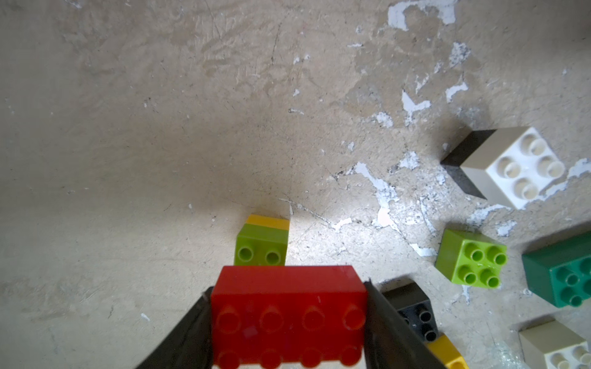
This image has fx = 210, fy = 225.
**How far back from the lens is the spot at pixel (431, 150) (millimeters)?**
Its depth is about 152 millimeters.

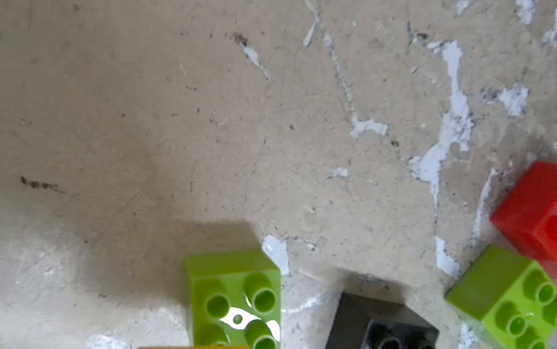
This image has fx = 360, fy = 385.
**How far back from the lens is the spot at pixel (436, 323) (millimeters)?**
Its depth is about 180 millimeters.

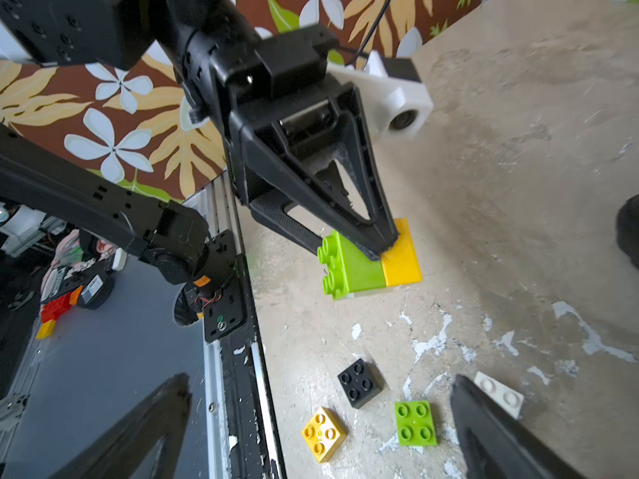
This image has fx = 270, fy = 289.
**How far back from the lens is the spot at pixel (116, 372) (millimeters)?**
Its depth is about 456 millimeters.

